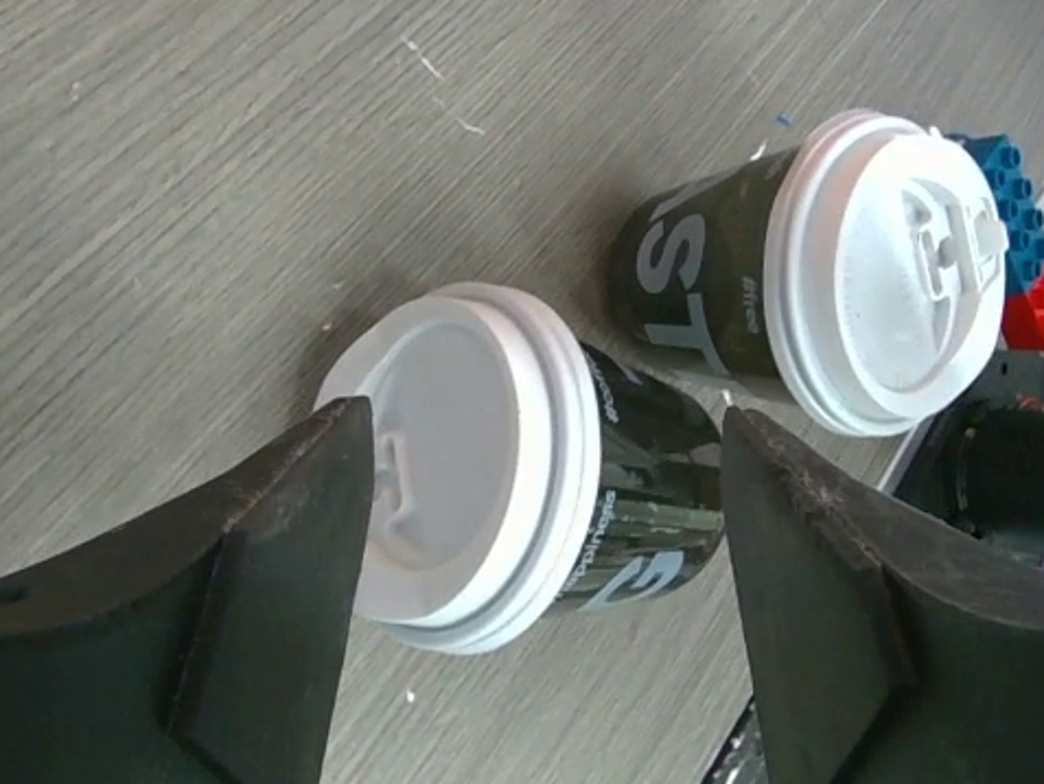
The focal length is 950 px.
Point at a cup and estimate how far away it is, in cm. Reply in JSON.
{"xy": [808, 268], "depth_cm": 24.2}
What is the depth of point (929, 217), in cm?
26.5
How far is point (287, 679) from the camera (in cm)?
10.1
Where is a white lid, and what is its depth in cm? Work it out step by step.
Position in the image: (885, 231)
Opposite edges: (878, 433), (890, 116)
Size in the image = √((890 − 878)² + (433 − 116)²) = 317 px
Physical size ≈ 8.7 cm
Depth = focal length × physical size / size in the image = 950 × 8.7 / 317 = 26.1 cm
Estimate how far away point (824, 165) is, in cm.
24.4
